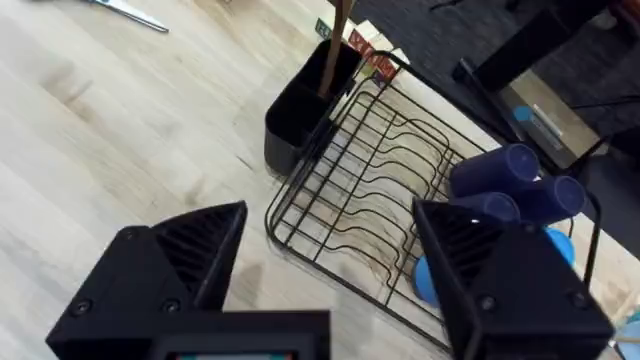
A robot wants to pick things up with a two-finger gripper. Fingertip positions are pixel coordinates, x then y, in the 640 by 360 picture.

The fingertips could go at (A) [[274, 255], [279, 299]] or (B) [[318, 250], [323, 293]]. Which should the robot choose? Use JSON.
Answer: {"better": "B", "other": "misses"}

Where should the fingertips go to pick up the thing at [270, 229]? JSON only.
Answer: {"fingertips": [[289, 232], [298, 277]]}

